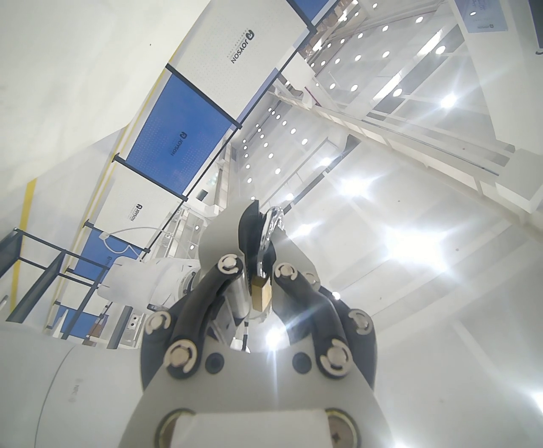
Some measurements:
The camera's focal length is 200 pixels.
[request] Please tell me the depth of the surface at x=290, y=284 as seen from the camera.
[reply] 8.6 centimetres.
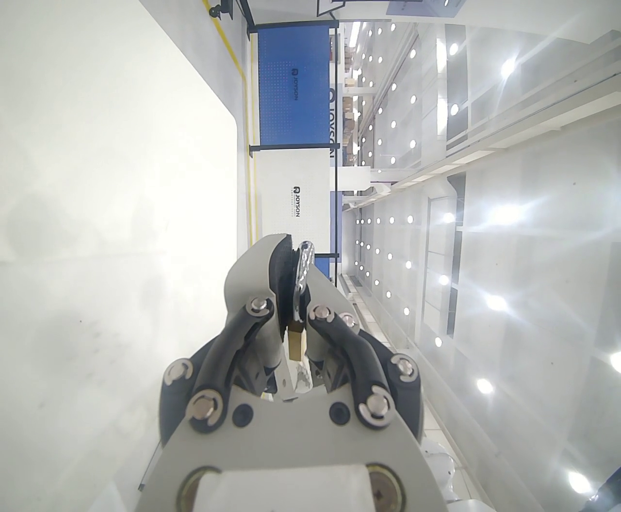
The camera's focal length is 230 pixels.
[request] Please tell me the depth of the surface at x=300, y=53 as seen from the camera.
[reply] 271.9 centimetres.
